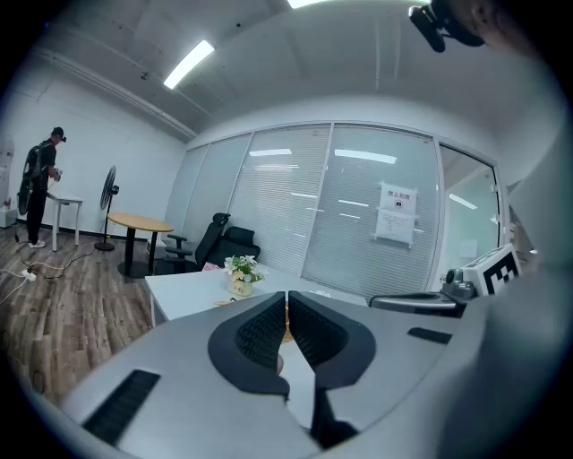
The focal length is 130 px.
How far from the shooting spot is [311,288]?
3.142 ft

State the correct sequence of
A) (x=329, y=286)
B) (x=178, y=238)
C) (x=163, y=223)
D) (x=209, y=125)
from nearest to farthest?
(x=329, y=286) < (x=178, y=238) < (x=163, y=223) < (x=209, y=125)

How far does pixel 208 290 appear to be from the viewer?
569 mm

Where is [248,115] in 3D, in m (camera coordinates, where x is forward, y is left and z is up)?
(1.857, 0.628, 1.905)

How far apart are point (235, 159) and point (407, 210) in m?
2.150

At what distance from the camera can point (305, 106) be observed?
1.443 meters

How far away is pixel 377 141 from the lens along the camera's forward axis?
1.047m

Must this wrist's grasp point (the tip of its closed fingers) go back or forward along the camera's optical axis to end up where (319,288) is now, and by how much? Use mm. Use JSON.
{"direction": "forward", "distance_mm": 885}

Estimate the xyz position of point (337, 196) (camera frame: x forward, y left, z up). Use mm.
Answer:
(1154, -462, 277)

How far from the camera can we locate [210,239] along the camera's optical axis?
1.386 meters

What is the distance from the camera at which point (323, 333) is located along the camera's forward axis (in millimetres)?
69

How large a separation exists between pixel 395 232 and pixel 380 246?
6.74 inches

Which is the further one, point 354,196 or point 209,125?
point 209,125

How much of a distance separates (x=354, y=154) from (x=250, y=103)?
2209 millimetres

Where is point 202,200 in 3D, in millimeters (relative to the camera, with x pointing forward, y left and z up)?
(1976, 1344, 443)

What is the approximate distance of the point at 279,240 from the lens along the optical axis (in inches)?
51.65

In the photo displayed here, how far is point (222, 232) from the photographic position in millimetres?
1487

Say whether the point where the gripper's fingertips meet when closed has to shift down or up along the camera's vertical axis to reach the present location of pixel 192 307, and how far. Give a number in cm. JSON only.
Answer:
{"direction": "down", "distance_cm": 25.1}

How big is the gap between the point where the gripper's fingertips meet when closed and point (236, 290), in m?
0.623

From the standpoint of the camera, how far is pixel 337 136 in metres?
1.224

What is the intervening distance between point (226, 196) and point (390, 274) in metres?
2.007

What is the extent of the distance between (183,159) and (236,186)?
7.753 feet

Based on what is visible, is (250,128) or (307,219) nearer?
(307,219)

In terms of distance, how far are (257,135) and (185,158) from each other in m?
2.205

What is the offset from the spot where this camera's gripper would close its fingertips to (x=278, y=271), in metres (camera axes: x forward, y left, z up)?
(1.109, 0.070, -0.352)

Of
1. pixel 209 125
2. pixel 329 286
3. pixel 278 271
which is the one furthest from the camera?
pixel 209 125

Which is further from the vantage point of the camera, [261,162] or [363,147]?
[261,162]
